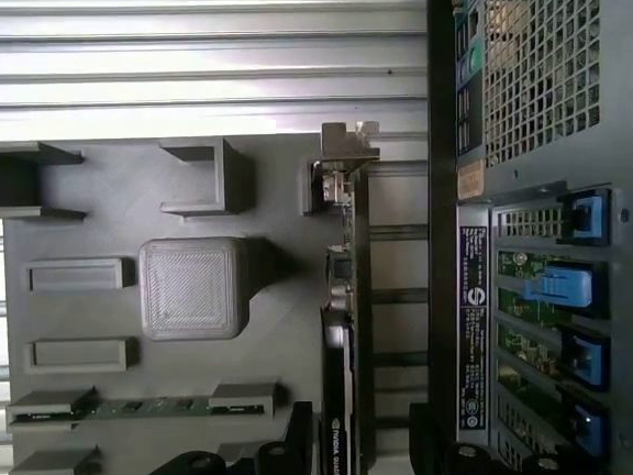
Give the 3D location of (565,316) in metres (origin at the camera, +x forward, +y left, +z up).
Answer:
(0.136, -0.080, -0.025)

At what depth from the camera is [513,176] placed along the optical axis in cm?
17.5

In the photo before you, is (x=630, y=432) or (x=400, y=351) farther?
(x=400, y=351)

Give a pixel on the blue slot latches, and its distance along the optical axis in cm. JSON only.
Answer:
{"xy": [586, 216], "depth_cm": 12.2}

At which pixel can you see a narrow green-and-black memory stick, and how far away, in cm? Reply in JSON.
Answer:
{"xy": [141, 407], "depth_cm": 24.3}

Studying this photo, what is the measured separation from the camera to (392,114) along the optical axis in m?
0.265

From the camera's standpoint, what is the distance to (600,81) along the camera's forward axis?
0.391 ft

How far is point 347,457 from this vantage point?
0.187m

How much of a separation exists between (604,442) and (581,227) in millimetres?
61

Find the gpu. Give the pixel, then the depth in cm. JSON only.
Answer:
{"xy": [339, 352], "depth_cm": 18.7}

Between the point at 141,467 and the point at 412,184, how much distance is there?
0.237 m

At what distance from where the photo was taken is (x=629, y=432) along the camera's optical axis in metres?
0.108

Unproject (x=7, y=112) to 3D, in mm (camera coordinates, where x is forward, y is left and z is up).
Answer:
(267, 188, 76)

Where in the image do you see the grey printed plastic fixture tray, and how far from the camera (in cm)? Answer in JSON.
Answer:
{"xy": [274, 331], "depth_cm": 25.7}

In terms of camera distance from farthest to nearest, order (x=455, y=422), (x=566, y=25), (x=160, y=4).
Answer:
1. (x=160, y=4)
2. (x=455, y=422)
3. (x=566, y=25)

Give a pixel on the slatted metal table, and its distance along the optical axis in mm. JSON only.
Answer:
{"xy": [196, 45], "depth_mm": 267}

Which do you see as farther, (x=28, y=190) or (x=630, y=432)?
(x=28, y=190)

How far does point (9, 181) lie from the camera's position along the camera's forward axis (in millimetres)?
235

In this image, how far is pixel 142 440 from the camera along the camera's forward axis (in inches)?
10.06

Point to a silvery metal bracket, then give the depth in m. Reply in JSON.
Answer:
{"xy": [347, 144], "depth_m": 0.142}

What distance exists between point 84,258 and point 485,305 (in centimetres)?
23.5

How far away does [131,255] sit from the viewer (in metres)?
0.257

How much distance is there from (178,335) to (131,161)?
0.170m
